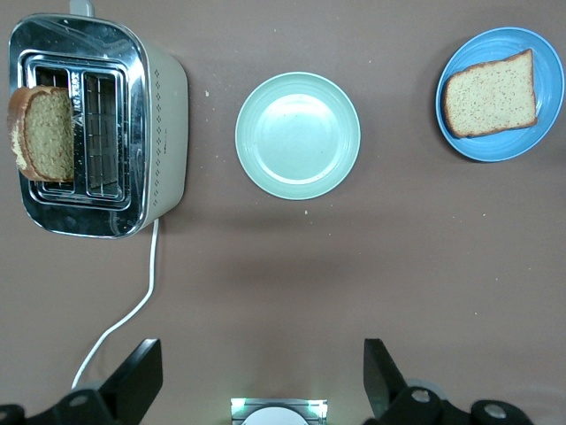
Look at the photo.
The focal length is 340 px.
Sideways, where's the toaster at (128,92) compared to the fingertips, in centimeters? left: 16.5 cm
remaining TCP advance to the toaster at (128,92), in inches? 9.1 in
